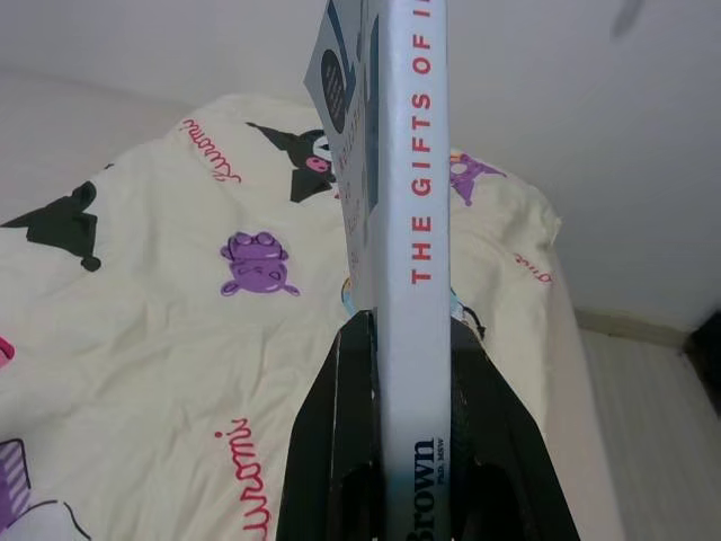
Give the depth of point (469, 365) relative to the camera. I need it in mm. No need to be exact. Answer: 77mm
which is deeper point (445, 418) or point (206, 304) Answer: point (206, 304)
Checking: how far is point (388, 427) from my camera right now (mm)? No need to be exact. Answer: 70mm
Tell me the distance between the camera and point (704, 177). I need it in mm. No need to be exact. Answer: 867mm
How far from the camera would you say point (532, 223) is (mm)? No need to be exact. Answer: 742mm
